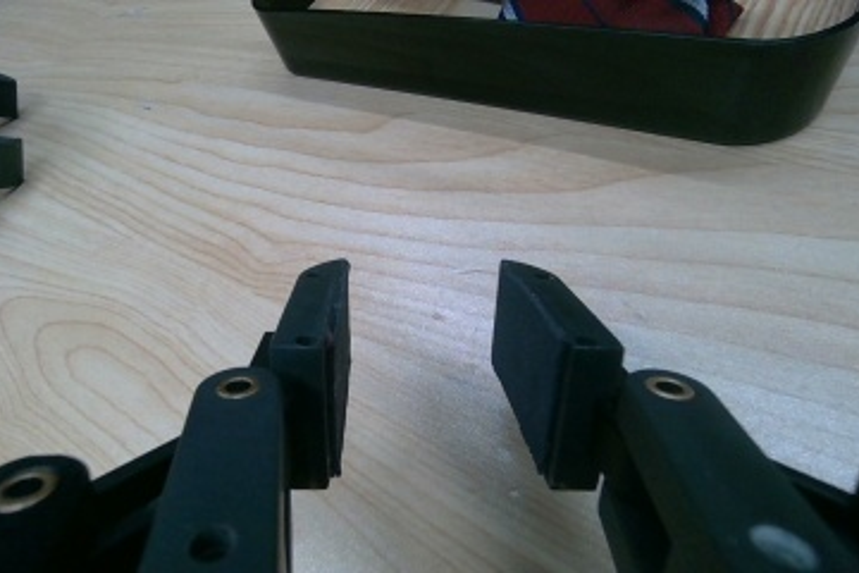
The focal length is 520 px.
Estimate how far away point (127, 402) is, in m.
0.15
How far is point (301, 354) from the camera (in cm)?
7.2
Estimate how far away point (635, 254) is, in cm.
12.8
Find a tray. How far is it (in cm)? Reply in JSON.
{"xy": [545, 72], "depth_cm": 15.1}
